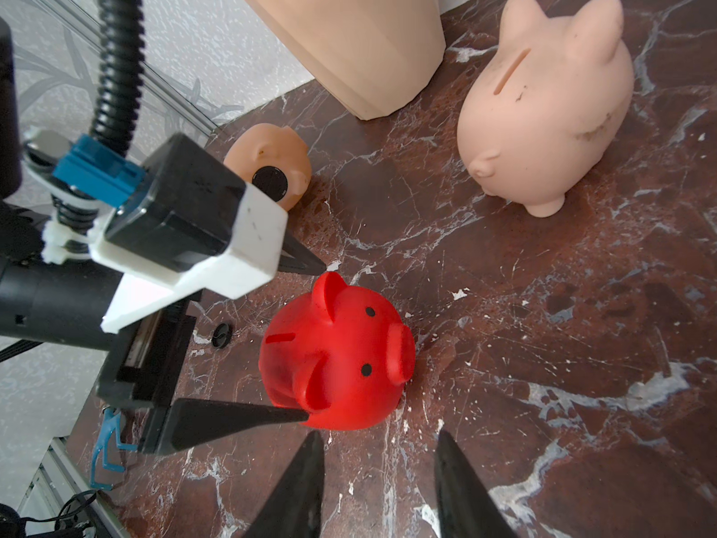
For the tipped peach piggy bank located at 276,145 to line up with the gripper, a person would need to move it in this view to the right.
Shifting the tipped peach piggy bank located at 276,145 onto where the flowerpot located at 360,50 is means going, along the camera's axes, 109 millimeters to the right, 70 millimeters up and 60 millimeters back.
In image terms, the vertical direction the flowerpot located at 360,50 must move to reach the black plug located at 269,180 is down.
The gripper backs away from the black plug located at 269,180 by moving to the right.
